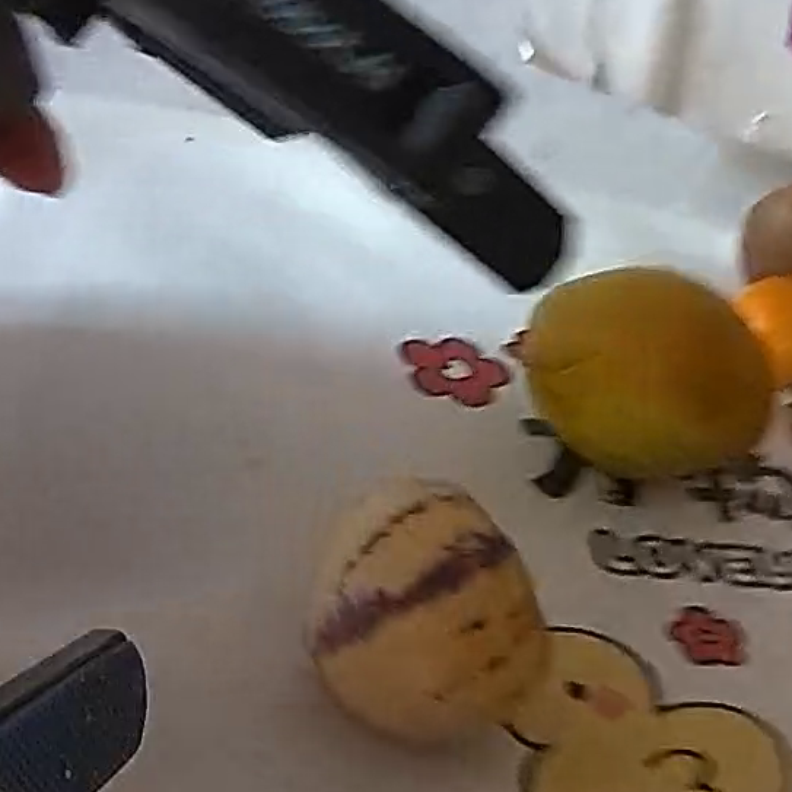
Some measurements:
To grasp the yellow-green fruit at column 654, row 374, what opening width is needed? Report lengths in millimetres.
60 mm.
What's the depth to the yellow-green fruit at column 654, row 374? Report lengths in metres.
0.263 m.
